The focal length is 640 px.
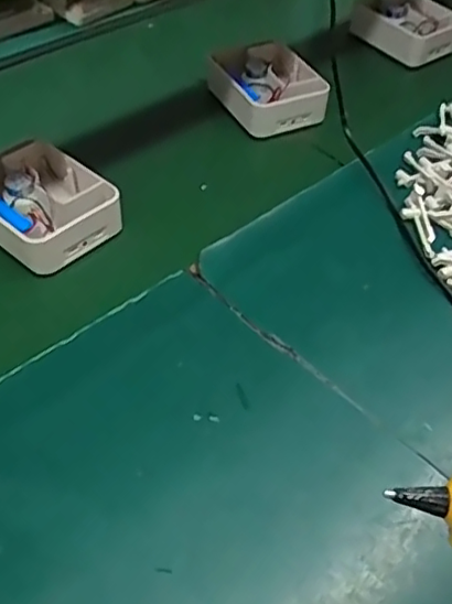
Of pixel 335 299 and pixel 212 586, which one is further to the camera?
pixel 335 299

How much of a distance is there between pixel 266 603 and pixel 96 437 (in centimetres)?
16.1

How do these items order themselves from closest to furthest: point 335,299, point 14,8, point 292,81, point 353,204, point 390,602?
1. point 390,602
2. point 335,299
3. point 353,204
4. point 292,81
5. point 14,8

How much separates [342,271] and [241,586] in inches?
11.45

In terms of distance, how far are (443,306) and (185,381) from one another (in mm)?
232

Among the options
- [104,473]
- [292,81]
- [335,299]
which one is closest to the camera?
[104,473]

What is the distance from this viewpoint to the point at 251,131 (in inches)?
28.65

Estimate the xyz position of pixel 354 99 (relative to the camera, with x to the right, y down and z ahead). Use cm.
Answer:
(19.8, -31.0, 100.5)

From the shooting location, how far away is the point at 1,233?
56.9 cm

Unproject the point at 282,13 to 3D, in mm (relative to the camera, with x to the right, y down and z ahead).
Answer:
(97, -484, 1120)

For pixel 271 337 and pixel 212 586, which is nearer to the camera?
pixel 212 586

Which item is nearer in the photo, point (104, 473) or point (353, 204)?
point (104, 473)

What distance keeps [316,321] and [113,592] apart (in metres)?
0.264

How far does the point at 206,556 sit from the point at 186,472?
0.195 ft

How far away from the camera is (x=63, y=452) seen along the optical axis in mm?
435

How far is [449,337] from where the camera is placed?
521 millimetres

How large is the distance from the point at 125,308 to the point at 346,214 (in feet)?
0.749

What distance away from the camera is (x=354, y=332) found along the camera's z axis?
1.731 ft

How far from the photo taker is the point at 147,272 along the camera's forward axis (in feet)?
2.749

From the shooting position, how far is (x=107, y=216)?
0.589m

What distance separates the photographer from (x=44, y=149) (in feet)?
2.092

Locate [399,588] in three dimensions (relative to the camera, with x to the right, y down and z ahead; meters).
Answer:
(0.108, 0.178, 0.383)

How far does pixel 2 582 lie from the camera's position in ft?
1.253
